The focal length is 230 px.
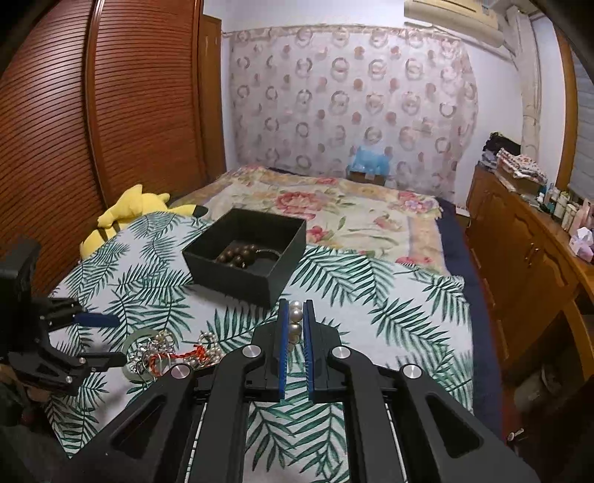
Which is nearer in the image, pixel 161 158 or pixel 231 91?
pixel 161 158

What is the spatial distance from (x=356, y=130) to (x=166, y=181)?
1.58 meters

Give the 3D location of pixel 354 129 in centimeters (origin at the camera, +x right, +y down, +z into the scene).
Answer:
(51.5, -106.4, 177.3)

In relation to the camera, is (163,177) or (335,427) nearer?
(335,427)

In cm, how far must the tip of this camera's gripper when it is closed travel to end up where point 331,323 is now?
14.0

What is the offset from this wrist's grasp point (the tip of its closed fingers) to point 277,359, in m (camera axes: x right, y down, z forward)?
(-0.008, 0.004, -0.050)

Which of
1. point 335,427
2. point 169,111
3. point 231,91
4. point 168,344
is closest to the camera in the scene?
point 335,427

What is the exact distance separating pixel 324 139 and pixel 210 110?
3.738 feet

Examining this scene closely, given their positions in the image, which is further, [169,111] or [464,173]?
[464,173]

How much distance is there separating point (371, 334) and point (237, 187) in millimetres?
1230

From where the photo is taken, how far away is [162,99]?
85.7cm

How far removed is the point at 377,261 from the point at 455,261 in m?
0.69

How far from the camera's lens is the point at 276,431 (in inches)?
6.17

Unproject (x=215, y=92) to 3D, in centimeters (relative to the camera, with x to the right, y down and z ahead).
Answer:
(-80.1, -156.8, 176.7)

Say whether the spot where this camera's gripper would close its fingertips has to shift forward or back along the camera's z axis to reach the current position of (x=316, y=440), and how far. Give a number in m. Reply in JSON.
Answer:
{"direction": "forward", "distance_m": 0.020}

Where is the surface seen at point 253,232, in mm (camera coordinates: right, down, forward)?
(-70, -29, 369)

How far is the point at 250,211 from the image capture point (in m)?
0.35

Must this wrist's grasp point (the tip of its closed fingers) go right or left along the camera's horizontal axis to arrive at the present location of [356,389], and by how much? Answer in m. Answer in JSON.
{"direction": "right", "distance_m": 0.018}

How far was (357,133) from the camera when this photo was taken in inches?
70.25

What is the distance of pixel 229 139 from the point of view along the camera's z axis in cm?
219.9

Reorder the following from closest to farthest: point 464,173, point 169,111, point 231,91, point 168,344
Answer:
1. point 168,344
2. point 169,111
3. point 464,173
4. point 231,91

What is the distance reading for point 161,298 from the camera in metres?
0.28

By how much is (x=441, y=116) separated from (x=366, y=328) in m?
2.00

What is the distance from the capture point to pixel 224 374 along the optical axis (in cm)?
6.5

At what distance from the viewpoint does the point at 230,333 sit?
0.24 metres

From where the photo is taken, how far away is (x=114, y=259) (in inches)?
13.73

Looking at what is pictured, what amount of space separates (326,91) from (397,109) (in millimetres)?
629
